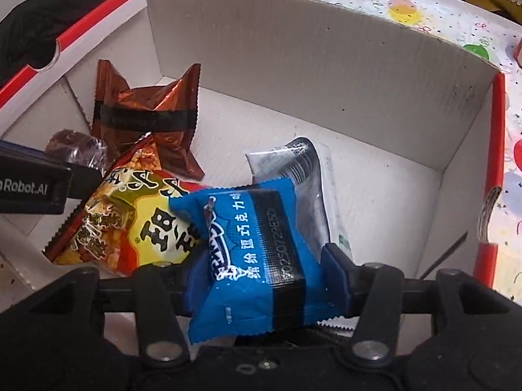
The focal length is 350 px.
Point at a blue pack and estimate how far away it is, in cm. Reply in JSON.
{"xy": [266, 278], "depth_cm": 12.3}
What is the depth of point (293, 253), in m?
0.132
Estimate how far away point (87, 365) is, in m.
0.047
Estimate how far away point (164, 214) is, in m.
0.170
